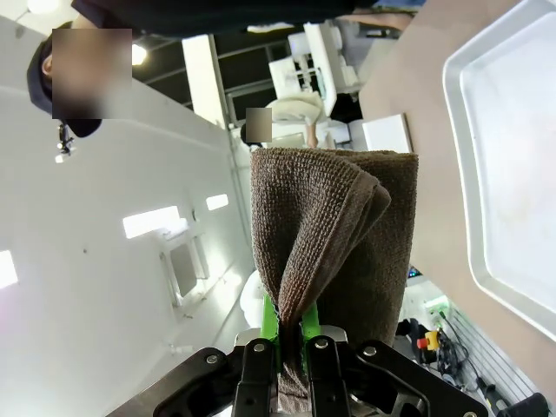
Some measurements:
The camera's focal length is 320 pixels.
Estimate the distance that separates the spot at (196, 376) and the folded brown towel at (334, 235).
A) 68 mm
B) 33 mm
C) 16 mm
D) 140 mm
A)

What's the spatial distance between the spot at (401, 400) and the spot at (373, 330)?
A) 135 mm
B) 279 mm
C) 66 mm
C)

Which has more distance from the camera: the folded brown towel at (334, 235) or the spot at (196, 376)?
A) the folded brown towel at (334, 235)
B) the spot at (196, 376)
A)

How distant is the spot at (480, 81) from the spot at (495, 56)?
A) 79 mm
B) 117 mm
C) 53 mm
D) 36 mm
C)

Along the viewing direction, how far away is the spot at (480, 81)?
A) 560 mm
B) 345 mm
C) 213 mm
B)

